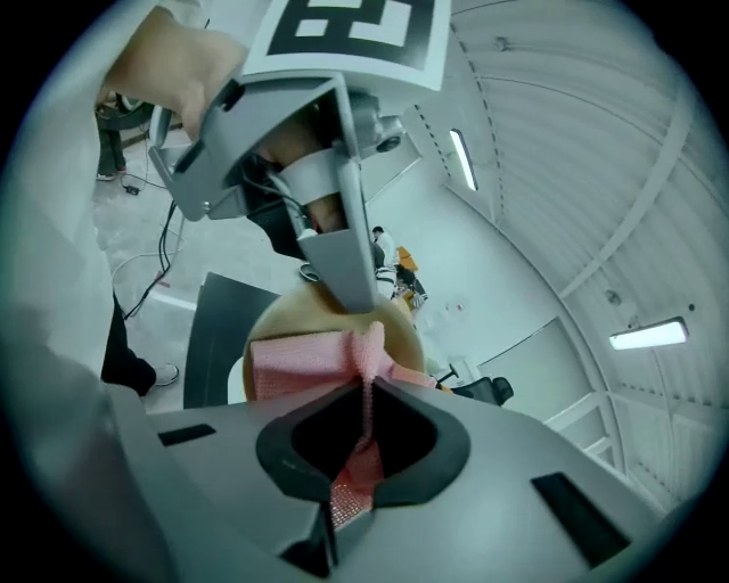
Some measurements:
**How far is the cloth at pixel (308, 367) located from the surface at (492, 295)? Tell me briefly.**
Approximately 3.46 metres.

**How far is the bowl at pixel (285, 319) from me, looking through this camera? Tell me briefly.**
Maybe 0.11 metres.

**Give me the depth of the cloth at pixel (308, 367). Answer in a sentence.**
I'd estimate 0.09 metres.

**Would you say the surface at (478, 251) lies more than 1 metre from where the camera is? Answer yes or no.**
Yes

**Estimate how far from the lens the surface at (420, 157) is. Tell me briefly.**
Depth: 3.17 metres.

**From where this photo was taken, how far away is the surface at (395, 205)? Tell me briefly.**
Roughly 3.92 metres from the viewpoint.

